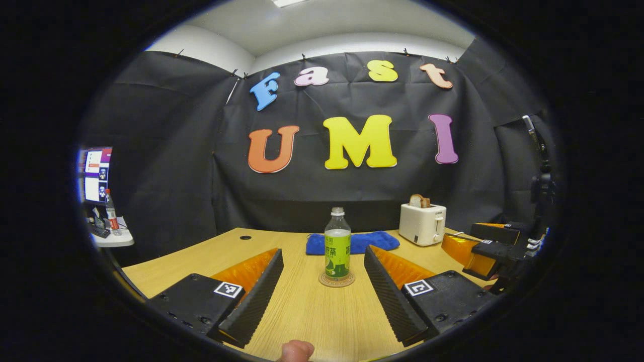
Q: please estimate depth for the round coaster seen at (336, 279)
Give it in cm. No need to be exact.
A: 30 cm
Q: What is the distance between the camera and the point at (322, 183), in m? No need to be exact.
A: 0.72 m
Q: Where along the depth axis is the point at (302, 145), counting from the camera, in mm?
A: 762 mm
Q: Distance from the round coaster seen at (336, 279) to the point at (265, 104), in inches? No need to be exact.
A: 42 in
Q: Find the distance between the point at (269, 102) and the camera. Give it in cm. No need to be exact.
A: 85 cm
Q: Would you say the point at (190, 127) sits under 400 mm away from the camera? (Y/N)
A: N
